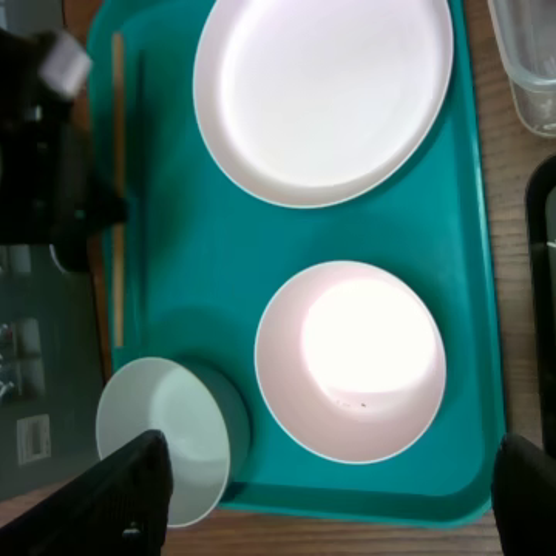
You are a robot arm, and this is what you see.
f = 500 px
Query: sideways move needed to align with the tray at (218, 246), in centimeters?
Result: Left: 8.7 centimetres
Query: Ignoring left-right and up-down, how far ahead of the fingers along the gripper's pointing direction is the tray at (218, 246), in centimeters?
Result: About 28.7 centimetres
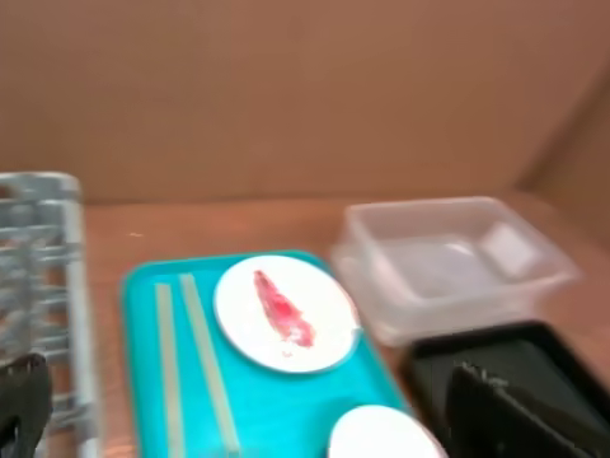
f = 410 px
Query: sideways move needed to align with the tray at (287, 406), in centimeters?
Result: Right: 4.4 centimetres
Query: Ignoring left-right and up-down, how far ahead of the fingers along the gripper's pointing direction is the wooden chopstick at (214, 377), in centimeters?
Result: About 28.5 centimetres
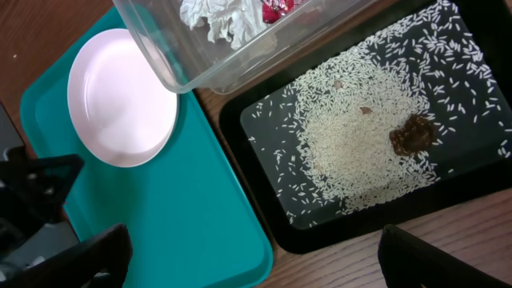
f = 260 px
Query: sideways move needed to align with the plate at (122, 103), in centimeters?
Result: Left: 19.1 centimetres
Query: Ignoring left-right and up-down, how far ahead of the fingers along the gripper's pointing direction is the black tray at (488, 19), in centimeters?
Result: About 19.2 centimetres
